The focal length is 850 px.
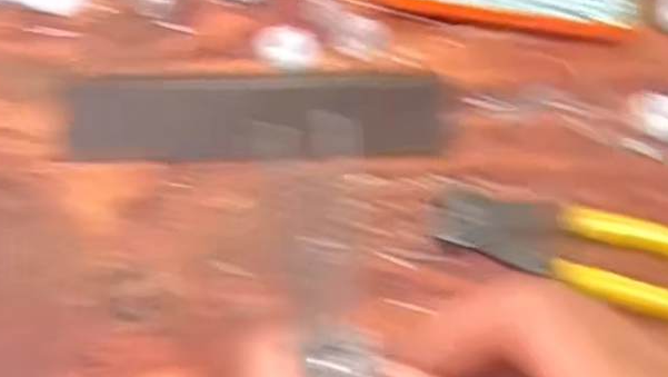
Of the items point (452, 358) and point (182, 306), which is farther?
point (182, 306)

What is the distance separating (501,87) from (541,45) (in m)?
0.038

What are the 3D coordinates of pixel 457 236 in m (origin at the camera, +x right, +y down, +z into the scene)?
(0.057, 0.022, 0.401)

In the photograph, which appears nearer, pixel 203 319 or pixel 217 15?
pixel 203 319

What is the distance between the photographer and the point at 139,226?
405mm

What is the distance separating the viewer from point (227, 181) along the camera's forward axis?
42.2 centimetres

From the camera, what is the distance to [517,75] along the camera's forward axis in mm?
449

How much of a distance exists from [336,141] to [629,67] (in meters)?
0.160

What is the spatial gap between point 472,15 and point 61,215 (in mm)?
242

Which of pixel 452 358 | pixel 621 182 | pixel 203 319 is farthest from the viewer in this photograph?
pixel 621 182

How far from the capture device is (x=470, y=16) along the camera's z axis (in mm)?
468

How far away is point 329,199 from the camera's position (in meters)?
0.417

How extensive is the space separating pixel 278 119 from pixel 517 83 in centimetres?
12.5

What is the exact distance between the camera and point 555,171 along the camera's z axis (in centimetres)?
43.1

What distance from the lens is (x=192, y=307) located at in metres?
0.387

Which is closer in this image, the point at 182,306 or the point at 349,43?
the point at 182,306

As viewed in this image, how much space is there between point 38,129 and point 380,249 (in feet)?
0.599

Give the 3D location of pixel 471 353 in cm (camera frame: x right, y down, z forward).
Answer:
(3.9, 4.6, 24.7)

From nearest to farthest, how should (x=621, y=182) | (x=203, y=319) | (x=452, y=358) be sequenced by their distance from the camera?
1. (x=452, y=358)
2. (x=203, y=319)
3. (x=621, y=182)

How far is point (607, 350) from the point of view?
22.8cm

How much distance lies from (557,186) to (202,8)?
21.1cm

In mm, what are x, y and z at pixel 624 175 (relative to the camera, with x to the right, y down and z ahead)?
(143, -7, 432)

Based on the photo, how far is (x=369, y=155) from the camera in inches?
16.90
